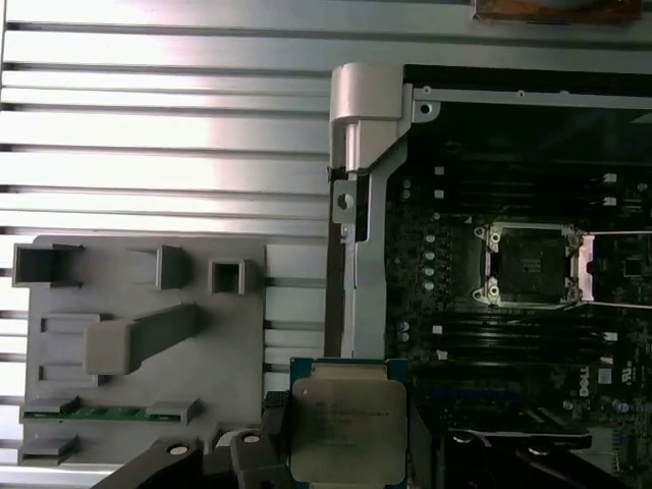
[INFO] farther one between the spot at pixel column 623, row 102 and the spot at pixel column 495, row 161: the spot at pixel column 495, row 161
[INFO] measured distance the spot at pixel column 614, row 400 to the spot at pixel column 243, row 419: 33.1 centimeters
[INFO] distance the spot at pixel column 495, row 161 to the spot at pixel column 521, row 245: 7.8 centimeters
